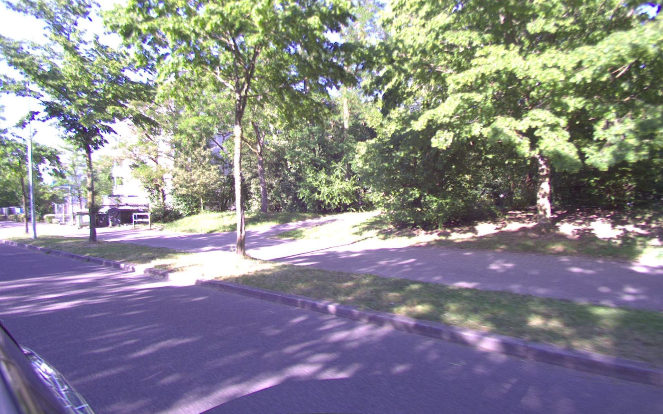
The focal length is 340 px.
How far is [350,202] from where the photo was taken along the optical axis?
71.7 ft

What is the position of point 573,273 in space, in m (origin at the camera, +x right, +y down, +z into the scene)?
(4.69, 1.25, 6.53)

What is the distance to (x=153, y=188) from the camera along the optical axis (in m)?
27.6

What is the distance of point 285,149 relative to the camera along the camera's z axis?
83.6 feet

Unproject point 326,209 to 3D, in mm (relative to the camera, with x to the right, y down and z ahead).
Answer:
(-15, 239, 22468)

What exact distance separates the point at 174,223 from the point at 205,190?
3244 millimetres

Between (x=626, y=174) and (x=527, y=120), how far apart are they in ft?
25.9

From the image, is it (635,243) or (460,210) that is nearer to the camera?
(635,243)

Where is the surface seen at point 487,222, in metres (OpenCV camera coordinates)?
(6.09, 0.63, 13.05)

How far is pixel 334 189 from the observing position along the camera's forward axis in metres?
20.8

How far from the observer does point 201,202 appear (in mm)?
24086

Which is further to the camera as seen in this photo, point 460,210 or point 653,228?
point 460,210

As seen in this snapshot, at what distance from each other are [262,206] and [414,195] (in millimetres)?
14210

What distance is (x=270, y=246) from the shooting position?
12.3 meters

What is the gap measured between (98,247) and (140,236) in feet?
17.4

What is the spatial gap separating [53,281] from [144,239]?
9447 millimetres

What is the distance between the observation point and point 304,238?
14.0 m

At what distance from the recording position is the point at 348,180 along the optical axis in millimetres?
24242

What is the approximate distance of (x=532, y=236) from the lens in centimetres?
1021

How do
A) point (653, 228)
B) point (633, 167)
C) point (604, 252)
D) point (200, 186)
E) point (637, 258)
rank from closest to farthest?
point (637, 258) → point (604, 252) → point (653, 228) → point (633, 167) → point (200, 186)

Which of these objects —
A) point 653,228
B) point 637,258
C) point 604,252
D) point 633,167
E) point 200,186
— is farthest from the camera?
point 200,186

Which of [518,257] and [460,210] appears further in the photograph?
[460,210]

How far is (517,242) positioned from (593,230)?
2.33 meters
